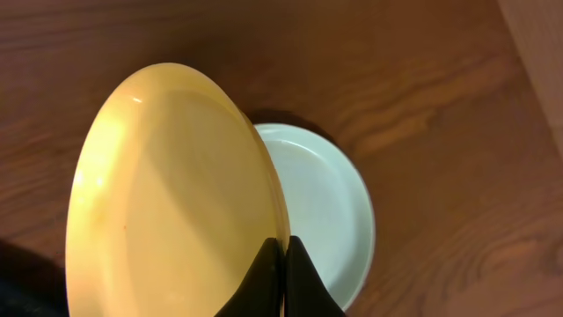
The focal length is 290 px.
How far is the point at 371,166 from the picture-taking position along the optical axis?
30.1cm

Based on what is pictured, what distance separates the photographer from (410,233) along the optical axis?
30.3 cm

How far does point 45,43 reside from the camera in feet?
0.789

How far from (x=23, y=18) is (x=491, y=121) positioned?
49.6 centimetres

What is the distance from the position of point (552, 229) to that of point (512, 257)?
73 mm

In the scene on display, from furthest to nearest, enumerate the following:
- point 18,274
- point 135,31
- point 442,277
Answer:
point 442,277 > point 135,31 > point 18,274

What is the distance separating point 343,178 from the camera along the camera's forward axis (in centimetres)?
27.9

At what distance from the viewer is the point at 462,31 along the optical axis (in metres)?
0.355

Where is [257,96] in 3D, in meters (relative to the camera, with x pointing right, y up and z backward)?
(-0.021, 0.060, -0.280)

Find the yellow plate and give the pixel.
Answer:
(167, 194)

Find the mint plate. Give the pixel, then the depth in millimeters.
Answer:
(330, 202), 280 millimeters

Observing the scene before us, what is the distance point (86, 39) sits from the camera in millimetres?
249

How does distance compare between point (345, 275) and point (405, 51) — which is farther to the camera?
point (405, 51)

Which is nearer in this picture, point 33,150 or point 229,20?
point 33,150

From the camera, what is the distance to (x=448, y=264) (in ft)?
1.017

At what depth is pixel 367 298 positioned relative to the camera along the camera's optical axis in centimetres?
28.3

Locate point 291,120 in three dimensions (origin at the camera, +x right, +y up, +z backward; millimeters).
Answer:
(13, 37, -286)

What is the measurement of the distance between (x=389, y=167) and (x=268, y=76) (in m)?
0.160

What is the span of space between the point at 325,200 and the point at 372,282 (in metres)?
0.098
